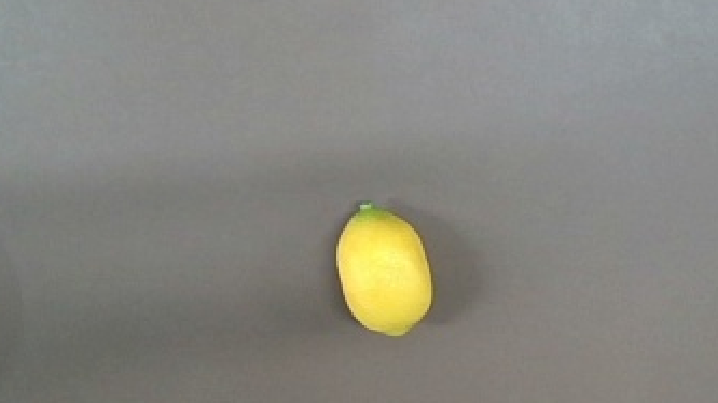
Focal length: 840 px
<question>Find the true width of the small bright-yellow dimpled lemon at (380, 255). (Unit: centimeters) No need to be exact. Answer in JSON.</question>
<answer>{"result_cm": 6}</answer>
